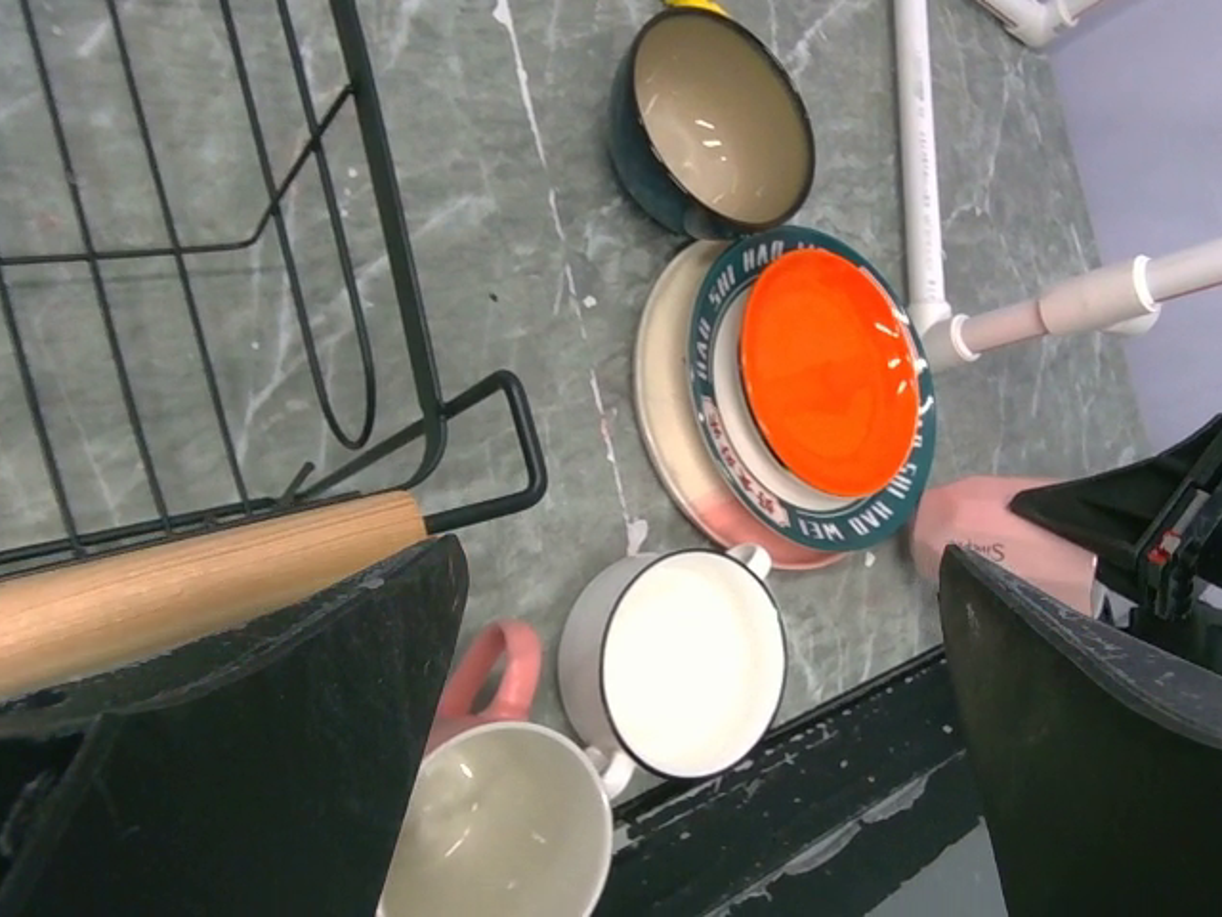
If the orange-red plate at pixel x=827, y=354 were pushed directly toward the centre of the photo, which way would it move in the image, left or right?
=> Left.
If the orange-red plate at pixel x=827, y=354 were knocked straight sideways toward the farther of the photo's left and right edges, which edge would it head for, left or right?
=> Left.
